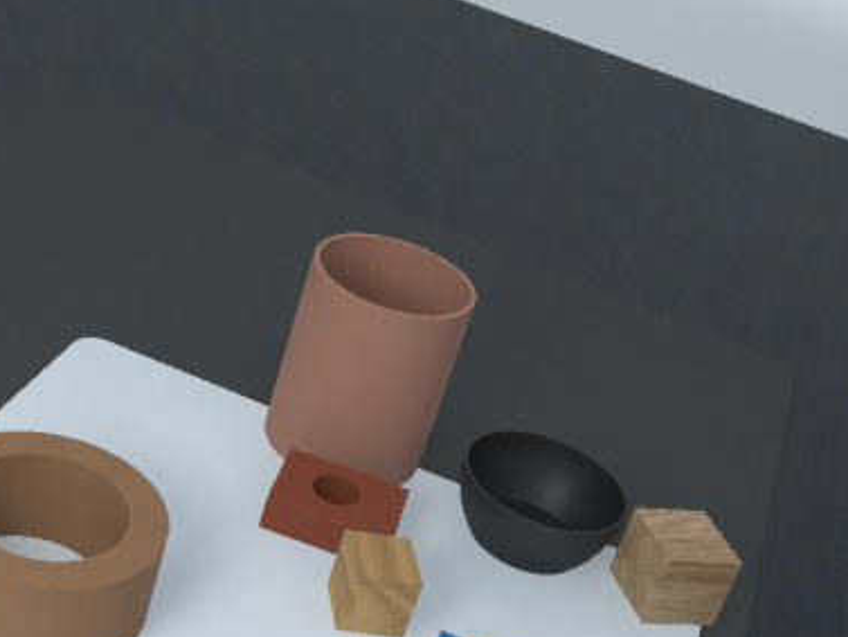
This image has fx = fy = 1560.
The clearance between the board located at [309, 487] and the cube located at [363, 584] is 1.6 cm.
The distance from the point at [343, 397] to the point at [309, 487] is 5.2 cm.
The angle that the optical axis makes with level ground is 26°.
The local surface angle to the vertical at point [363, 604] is 0°.
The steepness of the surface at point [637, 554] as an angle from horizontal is 90°.
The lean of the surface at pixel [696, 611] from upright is 0°.
